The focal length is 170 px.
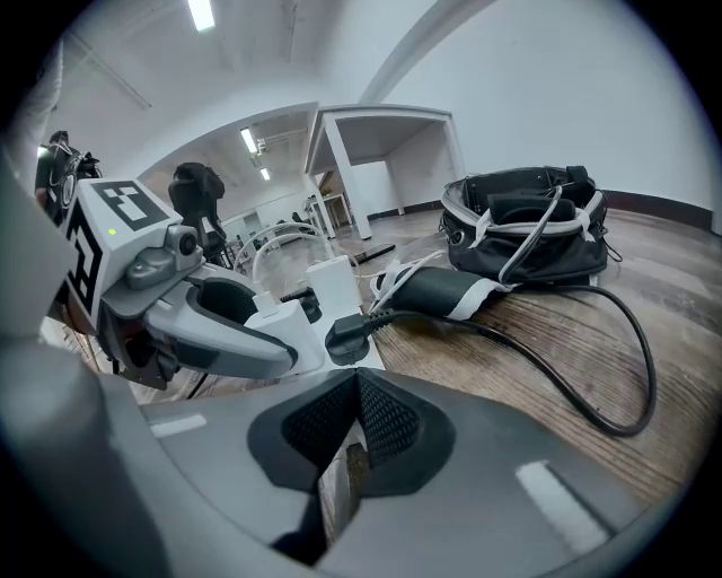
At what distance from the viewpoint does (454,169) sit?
1.137 metres

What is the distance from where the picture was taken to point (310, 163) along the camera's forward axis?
1275 millimetres

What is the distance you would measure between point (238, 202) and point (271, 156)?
1.953 metres

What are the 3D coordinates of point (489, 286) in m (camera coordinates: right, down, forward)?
(0.095, 0.000, 0.108)

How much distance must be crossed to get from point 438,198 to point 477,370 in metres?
1.743

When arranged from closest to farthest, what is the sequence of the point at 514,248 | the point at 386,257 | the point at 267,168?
the point at 514,248 → the point at 386,257 → the point at 267,168

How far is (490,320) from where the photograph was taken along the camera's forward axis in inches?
6.04

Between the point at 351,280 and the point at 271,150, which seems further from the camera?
the point at 271,150

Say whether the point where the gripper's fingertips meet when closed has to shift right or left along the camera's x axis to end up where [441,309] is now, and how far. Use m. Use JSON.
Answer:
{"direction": "right", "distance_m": 0.068}

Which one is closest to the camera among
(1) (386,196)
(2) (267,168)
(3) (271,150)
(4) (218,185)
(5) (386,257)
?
(5) (386,257)

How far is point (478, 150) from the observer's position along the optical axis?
870 mm

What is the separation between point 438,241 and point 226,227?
23.241 feet

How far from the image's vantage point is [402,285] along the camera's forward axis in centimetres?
14.0

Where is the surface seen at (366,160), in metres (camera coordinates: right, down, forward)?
(0.058, -1.393, 1.646)

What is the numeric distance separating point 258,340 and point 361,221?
2.985ft

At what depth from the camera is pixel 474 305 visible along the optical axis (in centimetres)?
10.3

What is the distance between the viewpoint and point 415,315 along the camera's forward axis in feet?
0.455

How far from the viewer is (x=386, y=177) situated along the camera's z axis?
1.986 m

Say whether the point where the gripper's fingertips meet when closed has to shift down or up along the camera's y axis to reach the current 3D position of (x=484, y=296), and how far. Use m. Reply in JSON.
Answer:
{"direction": "up", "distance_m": 0.046}

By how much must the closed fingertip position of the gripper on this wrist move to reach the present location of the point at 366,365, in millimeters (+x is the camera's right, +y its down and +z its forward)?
(11, 9, 18)

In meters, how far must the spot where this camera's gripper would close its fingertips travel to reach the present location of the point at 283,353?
0.046

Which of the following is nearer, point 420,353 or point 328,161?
point 420,353

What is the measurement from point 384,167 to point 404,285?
7.724ft

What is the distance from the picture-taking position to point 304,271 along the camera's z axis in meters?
0.688

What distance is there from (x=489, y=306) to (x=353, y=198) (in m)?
0.875

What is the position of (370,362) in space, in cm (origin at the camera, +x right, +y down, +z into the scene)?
(0.8, 6.0, 12.5)

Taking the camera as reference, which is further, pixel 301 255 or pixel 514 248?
pixel 301 255
